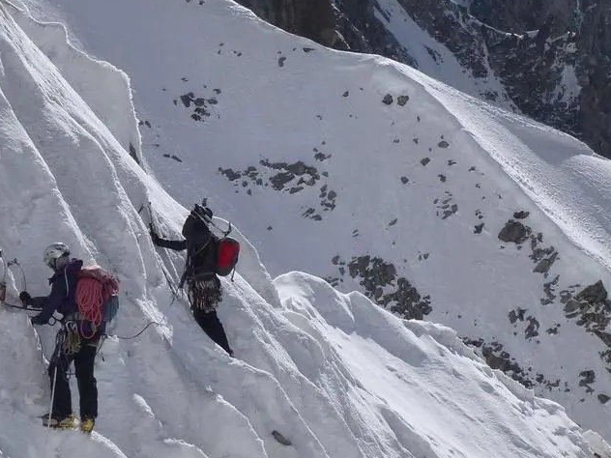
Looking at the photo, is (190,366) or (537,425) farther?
(537,425)

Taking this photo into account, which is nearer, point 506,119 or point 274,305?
point 274,305

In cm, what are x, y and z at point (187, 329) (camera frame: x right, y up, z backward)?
(-128, -108, -1303)

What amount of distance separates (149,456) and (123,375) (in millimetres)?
971

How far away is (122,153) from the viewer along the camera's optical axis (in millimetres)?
15265

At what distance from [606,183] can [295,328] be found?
25464 mm

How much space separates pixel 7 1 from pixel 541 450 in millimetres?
12113

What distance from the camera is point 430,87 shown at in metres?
37.9

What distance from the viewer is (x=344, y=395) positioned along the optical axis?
1514 cm

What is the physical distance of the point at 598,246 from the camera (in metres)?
34.4

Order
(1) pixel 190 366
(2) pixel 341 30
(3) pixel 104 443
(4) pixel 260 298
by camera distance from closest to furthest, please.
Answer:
(3) pixel 104 443 → (1) pixel 190 366 → (4) pixel 260 298 → (2) pixel 341 30

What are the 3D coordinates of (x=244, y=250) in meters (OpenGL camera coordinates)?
(-0.84, -0.30, -16.37)

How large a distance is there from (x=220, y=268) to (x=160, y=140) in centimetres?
2063

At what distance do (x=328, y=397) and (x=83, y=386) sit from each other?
14.5 ft

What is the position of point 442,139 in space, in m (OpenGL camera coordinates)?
(3.95, 2.59, -35.03)

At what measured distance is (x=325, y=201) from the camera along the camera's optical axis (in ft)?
111

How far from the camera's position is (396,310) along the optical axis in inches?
1270

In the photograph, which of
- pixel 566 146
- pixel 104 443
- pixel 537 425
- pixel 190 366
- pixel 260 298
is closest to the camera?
pixel 104 443

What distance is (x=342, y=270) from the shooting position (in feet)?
107

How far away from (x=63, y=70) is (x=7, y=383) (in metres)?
8.94

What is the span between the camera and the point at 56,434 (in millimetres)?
10443

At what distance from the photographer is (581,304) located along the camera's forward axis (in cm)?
3167

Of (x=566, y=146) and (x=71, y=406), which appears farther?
(x=566, y=146)
